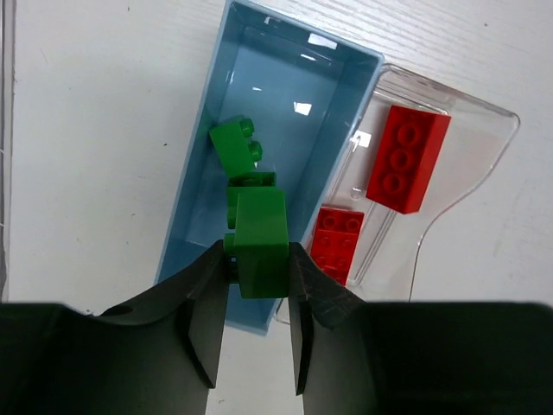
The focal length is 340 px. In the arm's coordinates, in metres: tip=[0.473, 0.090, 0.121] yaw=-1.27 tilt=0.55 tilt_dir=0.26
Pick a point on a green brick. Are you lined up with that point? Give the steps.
Green brick: pixel (261, 242)
Where the gripper would land: (257, 249)
Gap right in the image ≈ 0.001 m
Gap up in the image ≈ 0.013 m
Image right, in the arm's axes = (cos(yaw), sin(yaw)) = (cos(-1.27), sin(-1.27)) = (0.296, -0.955)
Image up, in the arm's axes = (-sin(yaw), cos(yaw)) = (0.955, 0.296)
Move = gap right × image right + gap up × image up = 0.001 × (0.296, -0.955) + 0.013 × (0.955, 0.296) = (0.013, 0.003) m
New position = tip + move = (0.473, 0.090) + (0.013, 0.003) = (0.486, 0.093) m
Distance to move = √(0.013² + 0.003²) = 0.013 m
Lined up (within 0.02 m)? 0.013 < 0.02, so yes
